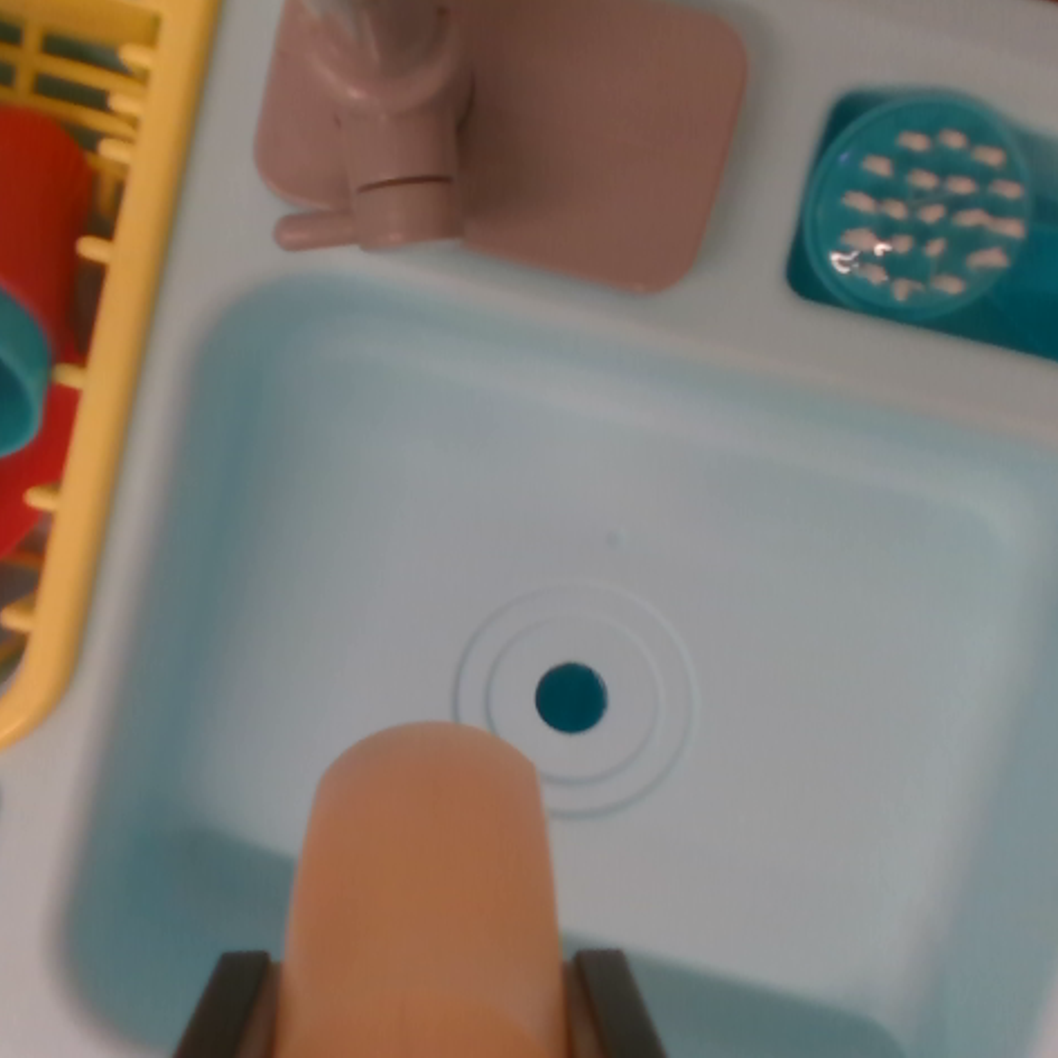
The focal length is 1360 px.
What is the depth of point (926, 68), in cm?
26.0
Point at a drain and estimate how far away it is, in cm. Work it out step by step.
Pixel: (572, 700)
Edges: (545, 673), (594, 722)
Size in pixels = sqrt((594 - 545)^2 + (722 - 673)^2) = 69 px
Actual size: about 1.7 cm
Distance = focal length * actual size / size in pixels = 1360 * 1.7 / 69 = 33.5 cm
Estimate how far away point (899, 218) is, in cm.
25.3
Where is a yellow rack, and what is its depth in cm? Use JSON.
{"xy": [117, 429], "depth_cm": 26.9}
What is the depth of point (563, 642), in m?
0.34
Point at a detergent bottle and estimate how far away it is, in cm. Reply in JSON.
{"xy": [424, 899], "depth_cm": 14.3}
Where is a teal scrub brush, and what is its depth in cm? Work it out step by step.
Pixel: (920, 202)
Edges: (892, 318), (947, 96)
Size in pixels = sqrt((947 - 892)^2 + (318 - 96)^2) = 229 px
Actual size: about 4.1 cm
Distance = focal length * actual size / size in pixels = 1360 * 4.1 / 229 = 24.3 cm
